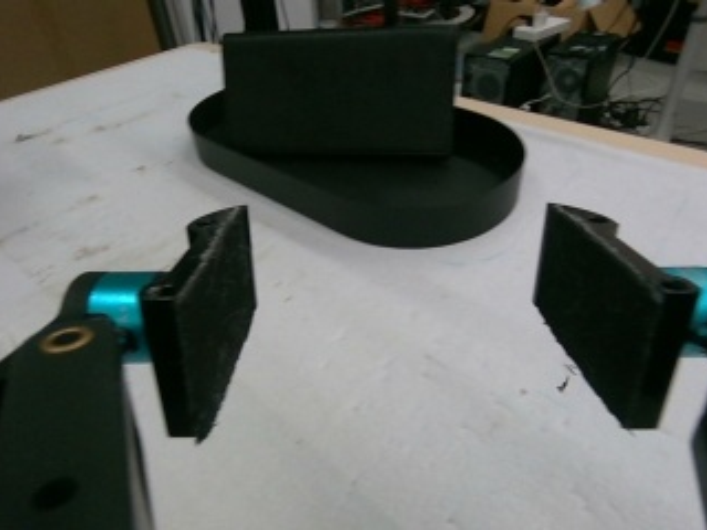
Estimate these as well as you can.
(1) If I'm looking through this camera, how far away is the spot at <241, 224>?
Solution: 11.1 cm.
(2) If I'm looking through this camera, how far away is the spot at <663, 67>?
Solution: 227.5 cm.
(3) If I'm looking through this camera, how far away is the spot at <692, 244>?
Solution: 28.1 cm.
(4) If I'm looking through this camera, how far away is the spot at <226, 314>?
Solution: 9.7 cm.
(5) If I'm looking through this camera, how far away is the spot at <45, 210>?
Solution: 35.9 cm.
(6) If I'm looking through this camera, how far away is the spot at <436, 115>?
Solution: 35.7 cm.
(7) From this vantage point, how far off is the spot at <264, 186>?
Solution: 34.3 cm.
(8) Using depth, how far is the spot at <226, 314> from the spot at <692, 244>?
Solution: 29.2 cm.
